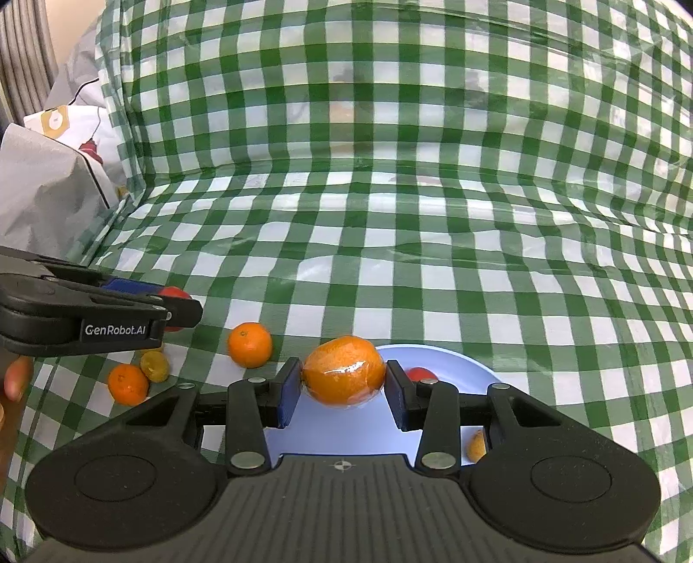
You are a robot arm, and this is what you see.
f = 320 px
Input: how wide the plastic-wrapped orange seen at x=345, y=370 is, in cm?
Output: 3.5cm
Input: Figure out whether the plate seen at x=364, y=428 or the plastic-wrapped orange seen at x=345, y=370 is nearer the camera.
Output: the plastic-wrapped orange
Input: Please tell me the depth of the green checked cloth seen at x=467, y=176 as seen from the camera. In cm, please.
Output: 42.8cm
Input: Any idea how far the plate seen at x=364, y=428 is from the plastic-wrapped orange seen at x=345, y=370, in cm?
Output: 11.7cm
